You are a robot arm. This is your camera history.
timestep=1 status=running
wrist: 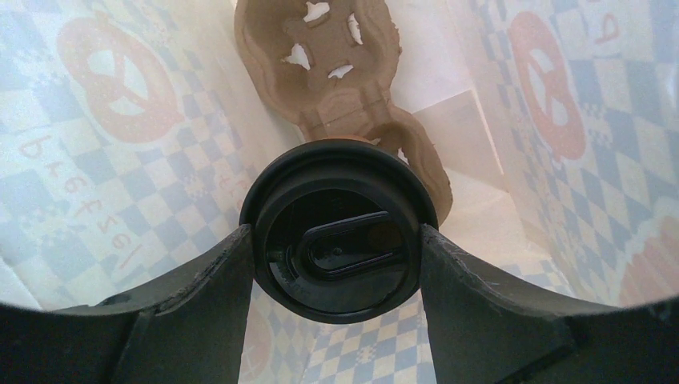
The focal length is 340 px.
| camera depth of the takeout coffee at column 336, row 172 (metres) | 0.136 |
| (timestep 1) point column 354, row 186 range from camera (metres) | 0.134 |
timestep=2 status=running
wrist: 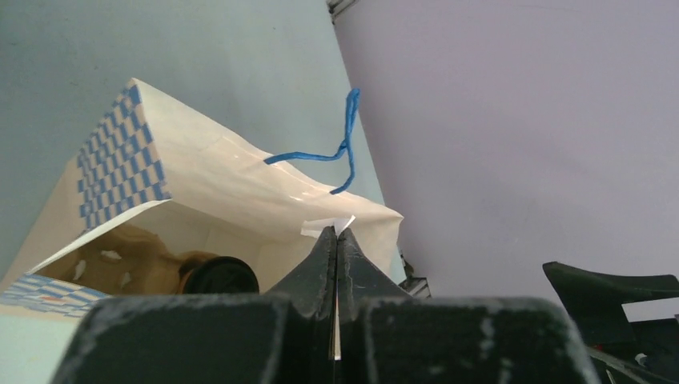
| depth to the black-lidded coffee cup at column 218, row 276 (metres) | 0.388 |
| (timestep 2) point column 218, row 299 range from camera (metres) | 0.034 |
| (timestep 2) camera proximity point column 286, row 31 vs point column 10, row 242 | point column 10, row 242 |
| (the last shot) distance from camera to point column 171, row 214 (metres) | 0.467 |
